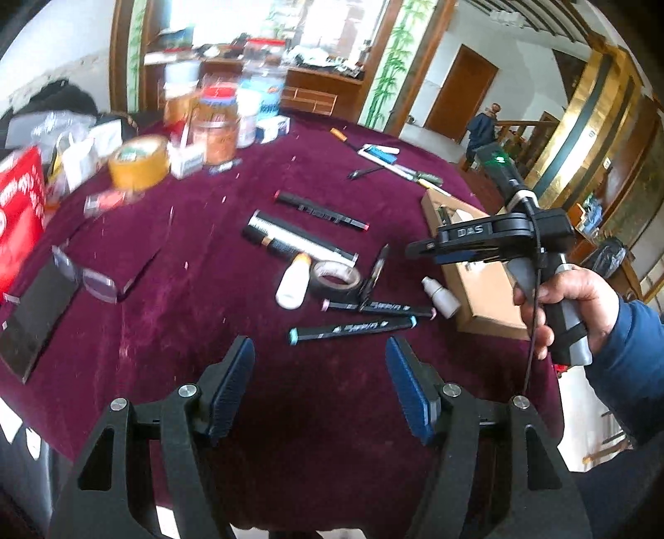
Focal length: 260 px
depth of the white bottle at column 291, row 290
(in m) 0.25
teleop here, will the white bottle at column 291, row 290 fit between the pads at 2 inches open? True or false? True.
